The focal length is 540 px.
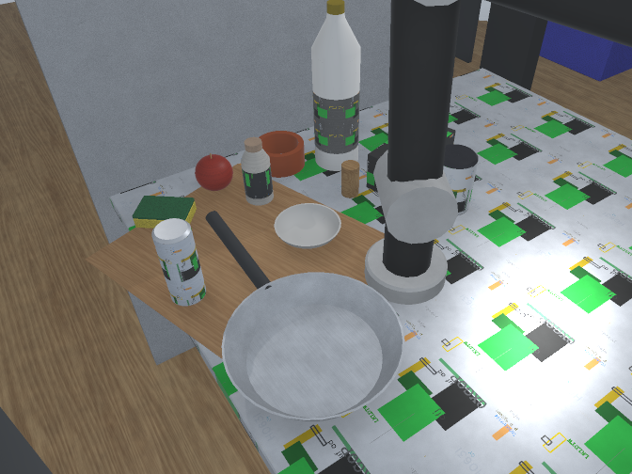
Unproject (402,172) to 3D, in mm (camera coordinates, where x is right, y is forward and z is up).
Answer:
(110, 683, 82)

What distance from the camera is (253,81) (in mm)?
1353

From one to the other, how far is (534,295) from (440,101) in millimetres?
369

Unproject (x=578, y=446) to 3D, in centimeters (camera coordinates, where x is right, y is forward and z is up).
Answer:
(31.4, 63.2, -25.0)

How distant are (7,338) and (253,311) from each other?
4.749 feet

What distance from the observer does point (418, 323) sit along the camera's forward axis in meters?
0.780

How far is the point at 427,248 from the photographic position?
0.773 metres

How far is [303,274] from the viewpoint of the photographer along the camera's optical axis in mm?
799

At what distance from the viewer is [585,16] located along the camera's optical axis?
1.816ft

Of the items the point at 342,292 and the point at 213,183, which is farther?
the point at 213,183

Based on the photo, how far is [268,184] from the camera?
979 mm

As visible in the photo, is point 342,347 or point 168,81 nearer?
point 342,347

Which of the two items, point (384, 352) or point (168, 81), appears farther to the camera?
point (168, 81)

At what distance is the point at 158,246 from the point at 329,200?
36.4 centimetres

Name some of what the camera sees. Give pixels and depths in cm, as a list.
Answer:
- cylinder [350,179]: 97.7 cm
- bowl [308,225]: 94.5 cm
- pan [308,340]: 75.8 cm

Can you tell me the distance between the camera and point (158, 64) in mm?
1201

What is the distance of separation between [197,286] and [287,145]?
422 mm

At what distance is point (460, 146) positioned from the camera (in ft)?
3.046
